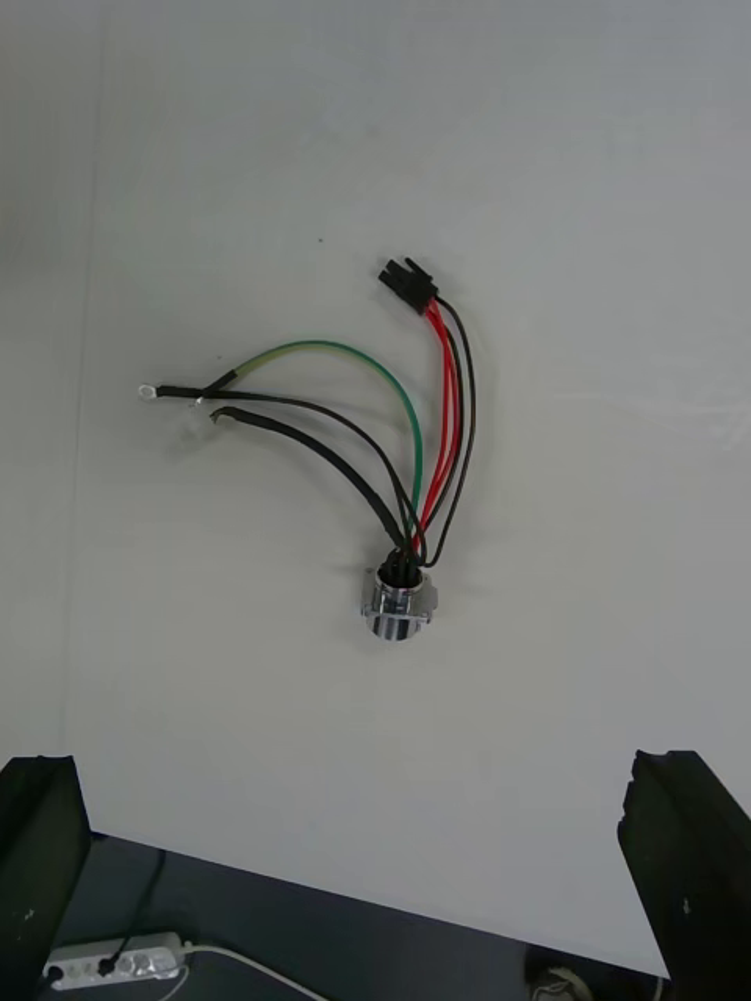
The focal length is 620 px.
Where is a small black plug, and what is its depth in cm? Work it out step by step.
Pixel: (413, 287)
Endpoints: (387, 263), (431, 300)
Size in pixels = sqrt((431 - 387)^2 + (300 - 263)^2) = 57 px
Physical size ≈ 2.6 cm
Depth = focal length * physical size / size in pixels = 620 * 2.6 / 57 = 28.3 cm
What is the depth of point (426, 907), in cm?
32.0
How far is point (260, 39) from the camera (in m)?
0.268
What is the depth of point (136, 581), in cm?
31.3
